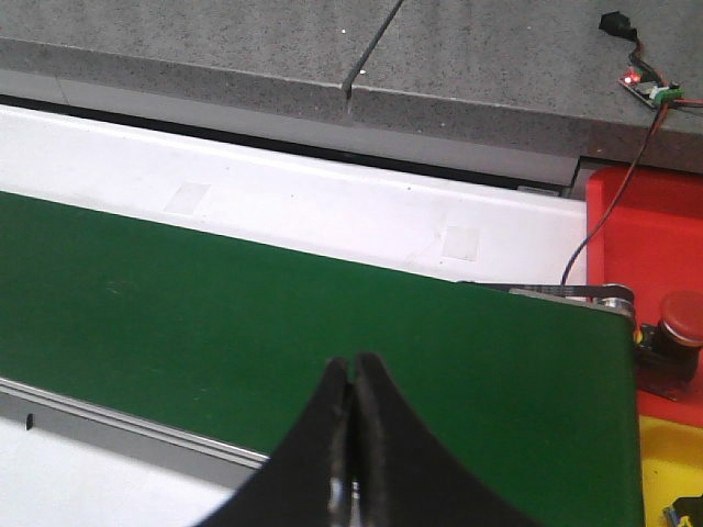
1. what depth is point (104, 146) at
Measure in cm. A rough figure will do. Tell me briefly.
Relative to the camera, point (104, 146) sits at a depth of 62 cm.
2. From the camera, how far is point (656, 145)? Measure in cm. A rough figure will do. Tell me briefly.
Point (656, 145) appears at a camera distance of 46 cm.
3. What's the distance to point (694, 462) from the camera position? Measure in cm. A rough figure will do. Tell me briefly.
Point (694, 462) appears at a camera distance of 35 cm.
